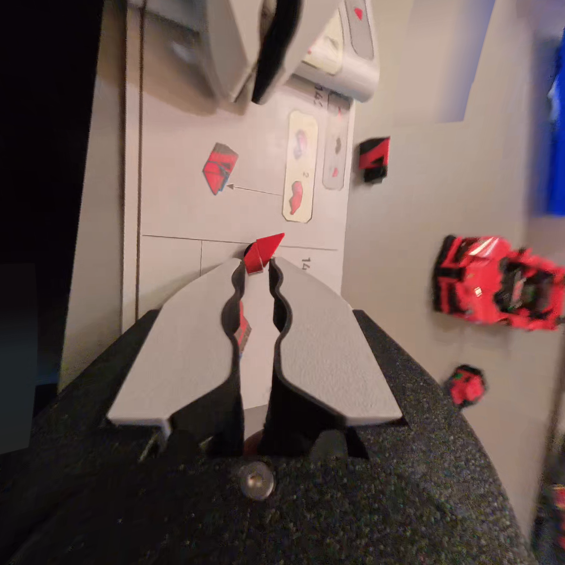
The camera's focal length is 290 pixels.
- The spot at pixel x=537, y=488 farther than the spot at pixel x=252, y=343 by? (Unit: millimetres)
- 271 mm
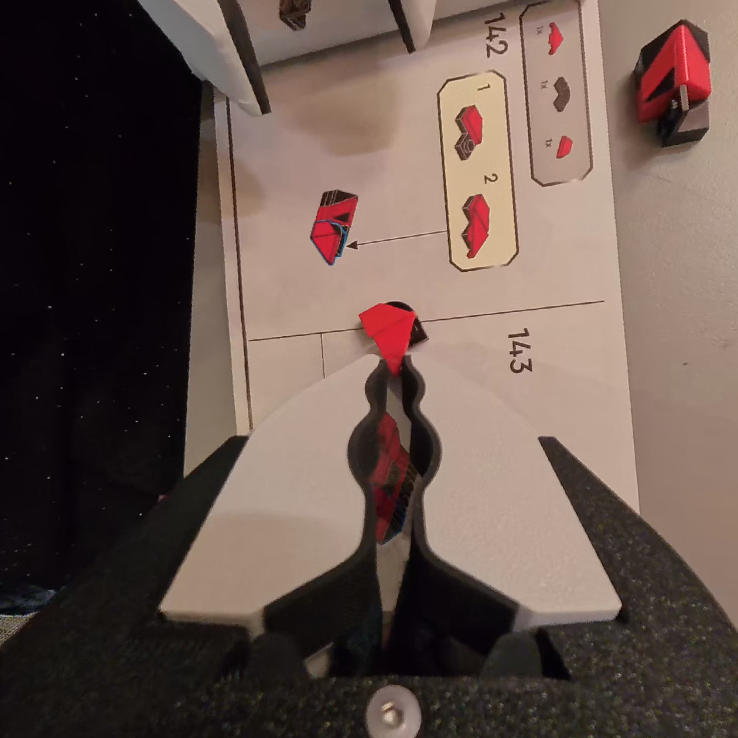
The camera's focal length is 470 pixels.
- The spot at pixel x=488, y=257 farther than the spot at pixel x=420, y=569 by? (Unit: millimetres)
- 72 mm
